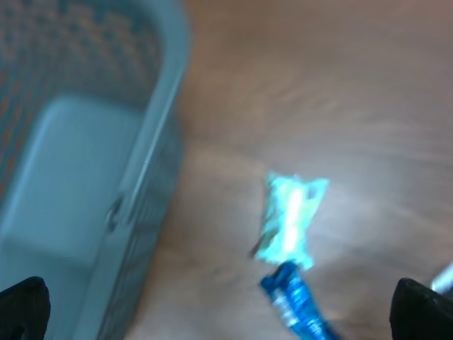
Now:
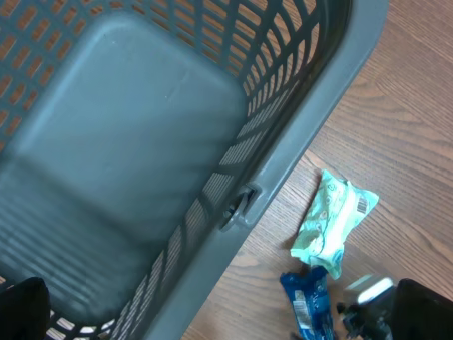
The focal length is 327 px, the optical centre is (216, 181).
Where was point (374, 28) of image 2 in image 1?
[178, 50]
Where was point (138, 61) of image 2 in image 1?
[84, 130]
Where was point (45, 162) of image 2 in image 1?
[26, 238]
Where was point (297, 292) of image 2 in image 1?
[276, 291]
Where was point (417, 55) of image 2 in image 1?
[321, 51]
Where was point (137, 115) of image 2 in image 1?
[94, 175]
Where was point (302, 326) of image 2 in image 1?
[289, 322]
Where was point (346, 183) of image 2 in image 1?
[292, 177]
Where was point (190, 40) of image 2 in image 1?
[118, 100]
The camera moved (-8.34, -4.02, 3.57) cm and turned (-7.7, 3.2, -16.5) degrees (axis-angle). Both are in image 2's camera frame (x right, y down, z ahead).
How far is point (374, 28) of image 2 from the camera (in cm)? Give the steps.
Same point in image 1: (178, 50)
Lens distortion: small
Corrected for the turn = (178, 50) rotated by (7.7, -3.2, 16.5) degrees = (205, -13)
Parallax in x = 205 - 374 = -169 px
Pixels from centre = 205 - 216 = -11 px
Depth = (focal length × move right - pixels from centre × move ahead) / parallax = (327 × (-8.34) - (-11) × 3.57) / (-169) = (-2727.18 - (-39.27)) / (-169) = -2687.91 / (-169) = 15.9 cm
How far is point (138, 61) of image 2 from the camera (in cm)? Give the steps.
Same point in image 1: (84, 130)
Lens distortion: small
Corrected for the turn = (84, 130) rotated by (7.7, -3.2, 16.5) degrees = (85, 42)
Parallax in x = 85 - 138 = -53 px
Pixels from centre = 85 - 216 = -131 px
Depth = (focal length × move right - pixels from centre × move ahead) / parallax = (327 × (-8.34) - (-131) × 3.57) / (-53) = (-2727.18 - (-467.67)) / (-53) = -2259.51 / (-53) = 42.6 cm
